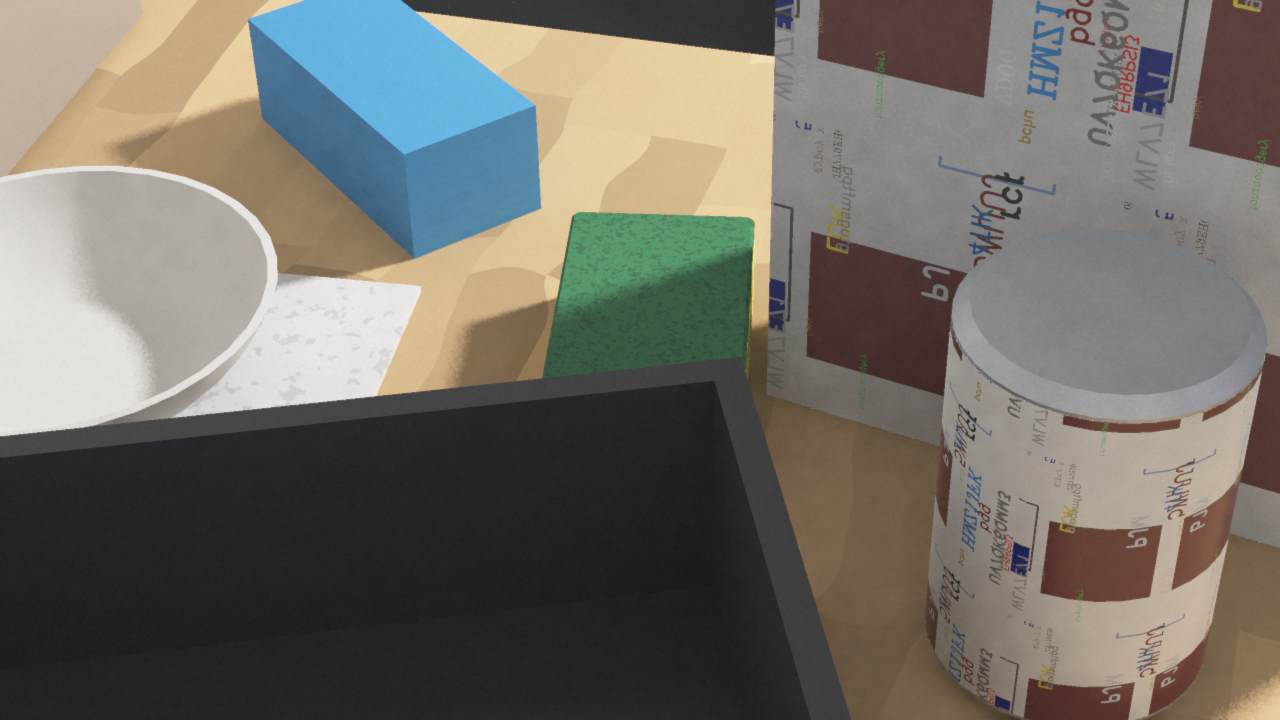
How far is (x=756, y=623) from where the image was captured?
0.527m

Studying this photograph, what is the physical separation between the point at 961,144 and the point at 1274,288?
3.51 inches

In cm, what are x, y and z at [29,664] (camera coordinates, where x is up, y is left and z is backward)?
(-8.1, 16.2, -58.0)

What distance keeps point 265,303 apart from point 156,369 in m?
0.050

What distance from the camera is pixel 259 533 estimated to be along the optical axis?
0.564 meters

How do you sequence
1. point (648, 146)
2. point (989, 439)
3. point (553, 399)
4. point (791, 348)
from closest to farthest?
1. point (989, 439)
2. point (553, 399)
3. point (791, 348)
4. point (648, 146)

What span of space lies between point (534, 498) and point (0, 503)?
134 millimetres

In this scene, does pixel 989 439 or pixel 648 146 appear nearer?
pixel 989 439

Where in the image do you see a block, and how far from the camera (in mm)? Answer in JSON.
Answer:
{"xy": [398, 118], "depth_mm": 721}

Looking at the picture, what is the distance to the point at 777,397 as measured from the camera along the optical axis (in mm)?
667

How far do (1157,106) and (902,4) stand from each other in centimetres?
7.0

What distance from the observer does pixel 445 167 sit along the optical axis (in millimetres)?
717

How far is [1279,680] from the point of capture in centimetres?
57.2

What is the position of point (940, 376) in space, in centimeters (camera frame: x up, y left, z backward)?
(-0.5, -8.7, -63.2)

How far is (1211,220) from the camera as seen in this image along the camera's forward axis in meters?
0.561

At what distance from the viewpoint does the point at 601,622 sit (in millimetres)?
589

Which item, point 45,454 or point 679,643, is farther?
point 679,643

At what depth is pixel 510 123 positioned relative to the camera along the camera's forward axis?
724 millimetres
